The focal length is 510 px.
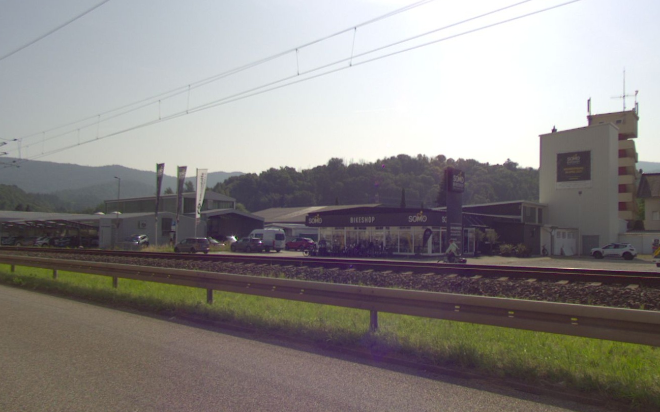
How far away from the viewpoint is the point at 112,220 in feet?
224

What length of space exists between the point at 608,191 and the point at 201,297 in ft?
185

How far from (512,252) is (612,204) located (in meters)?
18.3

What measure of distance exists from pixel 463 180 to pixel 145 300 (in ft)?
76.8

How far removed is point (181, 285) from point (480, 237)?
37000 millimetres

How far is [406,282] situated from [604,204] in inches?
2077

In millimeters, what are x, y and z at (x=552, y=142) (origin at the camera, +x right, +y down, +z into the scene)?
(26729, -7368, 59686)

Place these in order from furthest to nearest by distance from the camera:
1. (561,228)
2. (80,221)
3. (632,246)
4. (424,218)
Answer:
(80,221) → (561,228) → (632,246) → (424,218)

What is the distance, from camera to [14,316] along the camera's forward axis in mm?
9634

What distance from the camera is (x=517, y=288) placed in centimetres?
956

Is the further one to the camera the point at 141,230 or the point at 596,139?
the point at 141,230

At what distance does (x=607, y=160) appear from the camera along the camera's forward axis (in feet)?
182

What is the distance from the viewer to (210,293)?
11.2 metres

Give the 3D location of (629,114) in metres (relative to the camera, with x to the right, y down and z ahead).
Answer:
(46.51, -13.80, 76.84)

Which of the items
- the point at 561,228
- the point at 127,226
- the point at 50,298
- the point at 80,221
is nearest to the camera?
the point at 50,298

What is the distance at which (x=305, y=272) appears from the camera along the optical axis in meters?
13.7

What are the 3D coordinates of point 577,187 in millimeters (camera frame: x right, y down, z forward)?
(28712, -2068, 57367)

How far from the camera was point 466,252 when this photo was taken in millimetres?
25401

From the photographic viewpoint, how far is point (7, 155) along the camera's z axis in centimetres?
3992

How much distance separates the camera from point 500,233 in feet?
162

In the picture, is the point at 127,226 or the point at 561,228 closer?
the point at 561,228

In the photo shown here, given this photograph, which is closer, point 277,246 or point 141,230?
point 277,246

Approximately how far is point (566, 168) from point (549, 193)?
3.37 m
